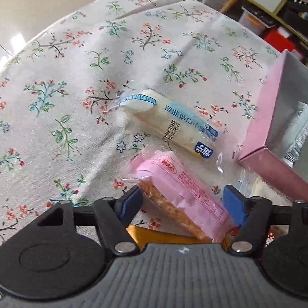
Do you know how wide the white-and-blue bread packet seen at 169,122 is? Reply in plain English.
roughly 34 mm
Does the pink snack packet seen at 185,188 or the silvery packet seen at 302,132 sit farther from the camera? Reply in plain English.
The farther one is the silvery packet.
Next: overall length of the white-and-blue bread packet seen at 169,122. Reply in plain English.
It measures roughly 91 mm.
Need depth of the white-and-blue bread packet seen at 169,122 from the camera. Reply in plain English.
Its depth is about 170 mm.
